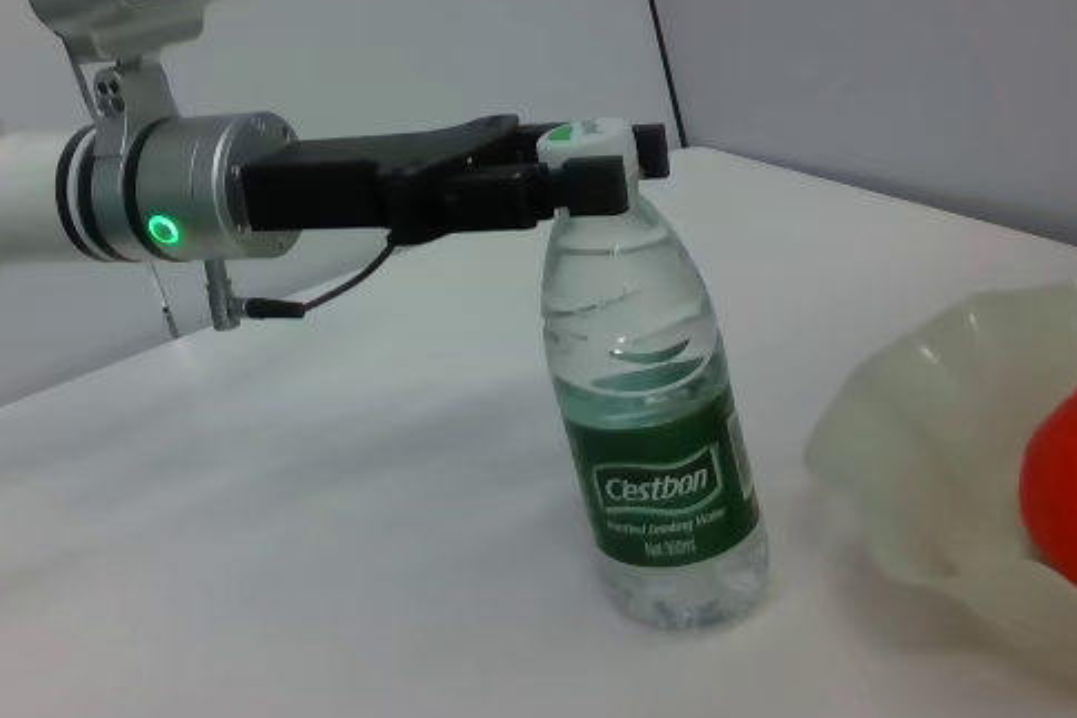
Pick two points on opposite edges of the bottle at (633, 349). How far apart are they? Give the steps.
Actual span: about 17.9 cm
Endpoints: (577, 123), (703, 626)
Span in pixels = sqrt((703 - 577)^2 + (626 - 123)^2) = 519 px
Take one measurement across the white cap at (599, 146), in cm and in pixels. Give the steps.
Actual span: about 3.1 cm
Endpoints: (537, 146), (635, 146)
Span in pixels = 635 - 537 = 98 px
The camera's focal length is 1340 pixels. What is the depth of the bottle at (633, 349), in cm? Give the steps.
Depth = focal length * actual span / span in pixels = 1340 * 17.9 / 519 = 46.2 cm
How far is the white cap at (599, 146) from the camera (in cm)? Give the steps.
Depth = focal length * actual span / span in pixels = 1340 * 3.1 / 98 = 42.4 cm
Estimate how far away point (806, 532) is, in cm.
50.9
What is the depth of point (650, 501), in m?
0.451
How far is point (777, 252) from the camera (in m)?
0.772
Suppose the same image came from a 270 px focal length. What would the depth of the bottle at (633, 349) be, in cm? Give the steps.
Depth = focal length * actual span / span in pixels = 270 * 17.9 / 519 = 9.3 cm
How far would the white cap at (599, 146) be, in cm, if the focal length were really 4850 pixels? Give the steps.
Depth = focal length * actual span / span in pixels = 4850 * 3.1 / 98 = 153.4 cm
